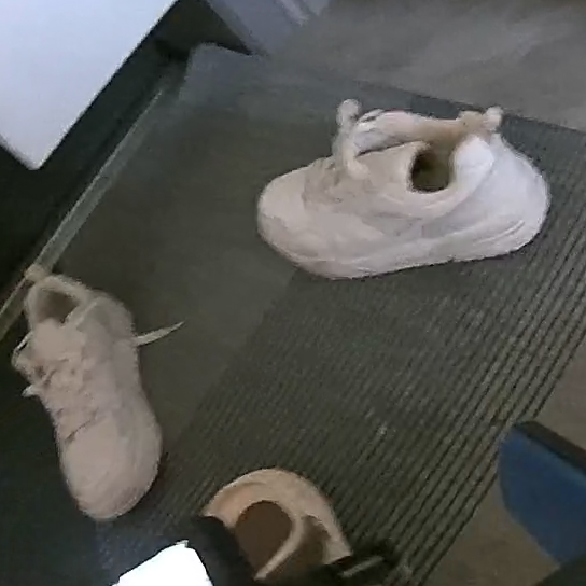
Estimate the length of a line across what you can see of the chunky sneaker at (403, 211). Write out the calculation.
True size ≈ 14.1 cm
Edge pixels: (403, 110), (403, 270)
Apparent size = 270 - 110 = 160 px
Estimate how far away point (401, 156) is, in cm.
65.9
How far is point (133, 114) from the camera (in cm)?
113.8
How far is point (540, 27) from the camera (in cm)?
77.8
